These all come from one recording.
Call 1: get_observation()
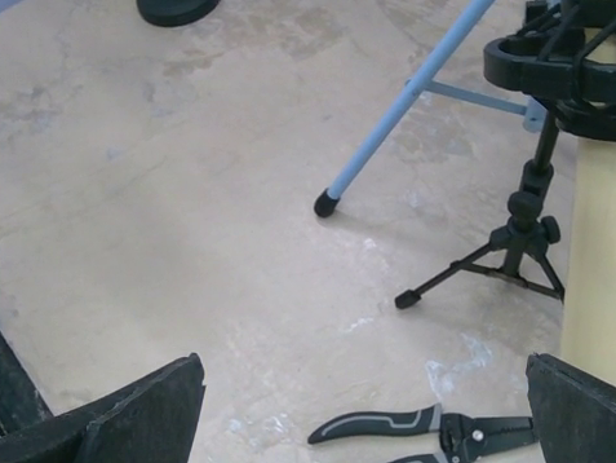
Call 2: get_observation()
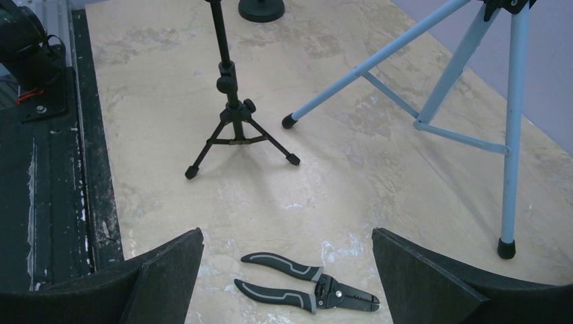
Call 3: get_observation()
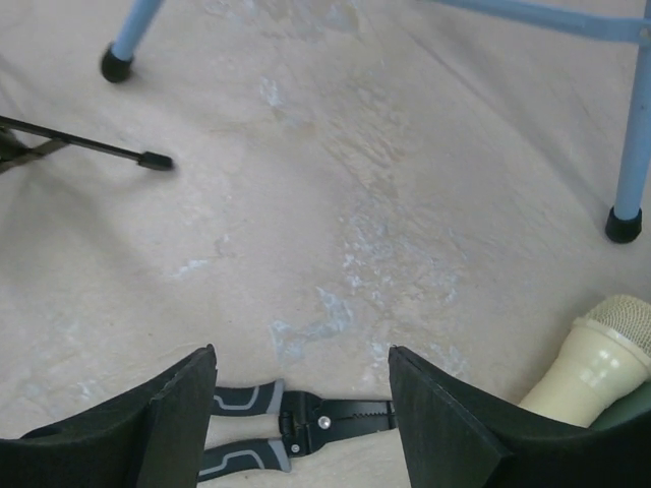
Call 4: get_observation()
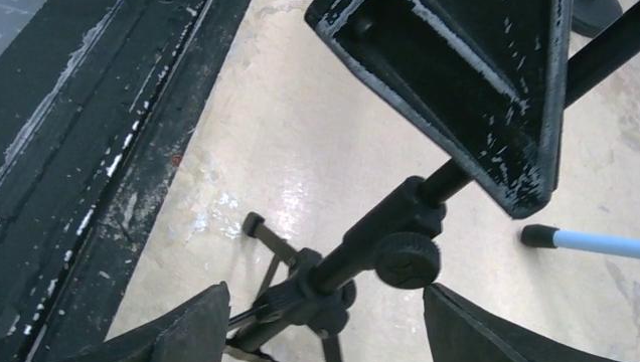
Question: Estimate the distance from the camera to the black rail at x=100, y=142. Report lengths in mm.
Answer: 318 millimeters

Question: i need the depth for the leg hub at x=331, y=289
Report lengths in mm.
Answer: 181 millimeters

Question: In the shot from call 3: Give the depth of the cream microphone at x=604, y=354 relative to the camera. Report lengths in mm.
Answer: 257 millimeters

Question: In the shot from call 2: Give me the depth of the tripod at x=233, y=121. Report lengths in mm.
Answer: 407 millimeters

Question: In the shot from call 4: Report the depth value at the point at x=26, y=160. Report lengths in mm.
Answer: 298 millimeters

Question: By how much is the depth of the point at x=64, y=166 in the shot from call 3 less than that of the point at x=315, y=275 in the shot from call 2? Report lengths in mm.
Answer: 64 millimeters

